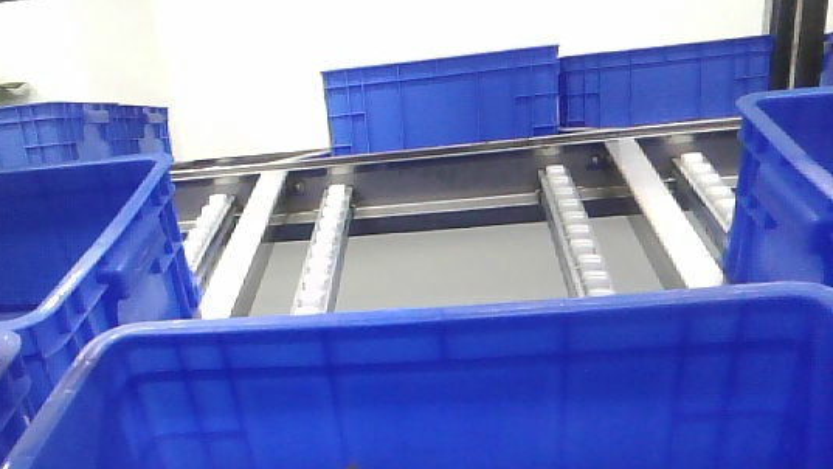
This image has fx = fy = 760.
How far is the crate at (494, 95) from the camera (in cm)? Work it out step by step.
Real size ≈ 38.7 cm
Edges: (330, 113), (555, 89)
Apparent size = √((555 - 330)² + (113 - 89)²) = 226 px
Distance = focal length · real size / apparent size = 760 · 38.7 / 226 = 130.1 cm
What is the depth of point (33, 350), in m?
0.49
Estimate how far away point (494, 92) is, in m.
1.31
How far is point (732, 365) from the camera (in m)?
0.43
